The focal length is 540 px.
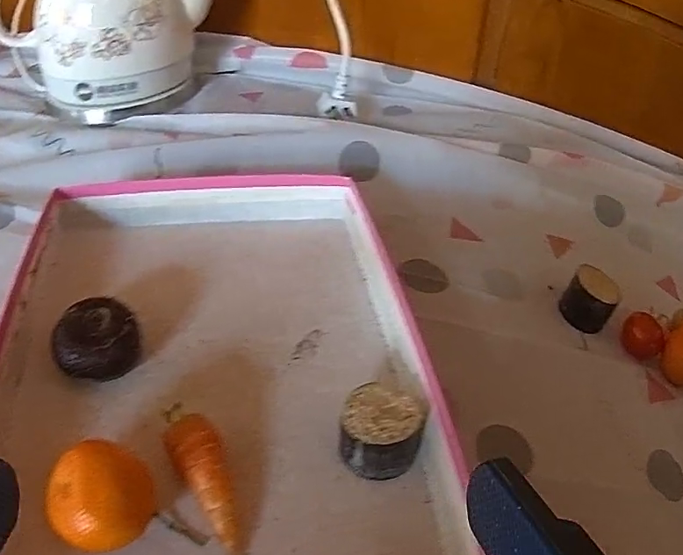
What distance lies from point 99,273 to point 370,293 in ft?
0.50

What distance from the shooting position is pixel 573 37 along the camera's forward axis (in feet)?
1.58

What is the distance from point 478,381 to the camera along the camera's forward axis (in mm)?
270

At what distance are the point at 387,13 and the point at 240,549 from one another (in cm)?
49.9

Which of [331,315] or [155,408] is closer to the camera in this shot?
[155,408]

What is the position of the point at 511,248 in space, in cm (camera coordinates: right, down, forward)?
(12.1, -2.1, 36.9)

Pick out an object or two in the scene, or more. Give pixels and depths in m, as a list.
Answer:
- glazed ceramic kettle (115, 32): 0.387 m

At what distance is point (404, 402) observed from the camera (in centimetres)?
21.7

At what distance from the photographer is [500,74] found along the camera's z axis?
0.53 m

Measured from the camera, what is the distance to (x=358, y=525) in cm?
19.8

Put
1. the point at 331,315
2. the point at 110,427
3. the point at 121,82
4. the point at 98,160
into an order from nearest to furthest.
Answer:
the point at 110,427 < the point at 331,315 < the point at 98,160 < the point at 121,82

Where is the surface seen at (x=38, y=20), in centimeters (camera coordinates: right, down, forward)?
(-25.8, -23.6, 38.6)

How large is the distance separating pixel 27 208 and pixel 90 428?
19.1cm

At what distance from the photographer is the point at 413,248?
1.126 feet

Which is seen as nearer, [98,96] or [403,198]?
[403,198]

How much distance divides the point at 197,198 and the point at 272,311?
0.310 feet

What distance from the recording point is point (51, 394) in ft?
0.72

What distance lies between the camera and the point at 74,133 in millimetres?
390
